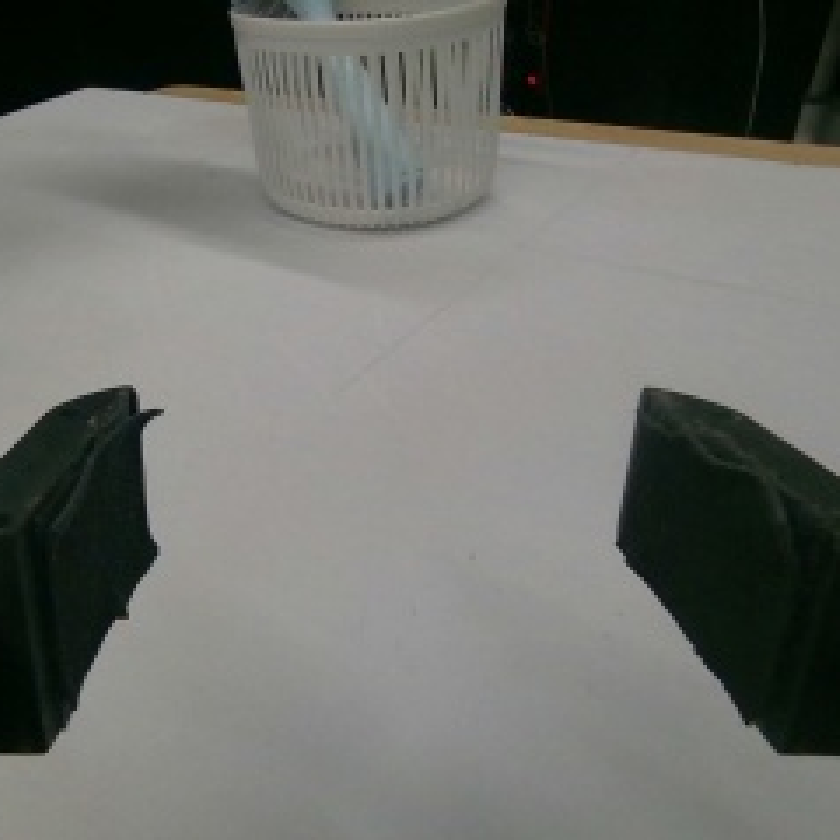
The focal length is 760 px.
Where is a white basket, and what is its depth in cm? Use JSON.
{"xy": [372, 82], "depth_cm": 32.0}
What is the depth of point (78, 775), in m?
0.158
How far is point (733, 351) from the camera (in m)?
0.255
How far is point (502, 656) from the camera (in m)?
0.170
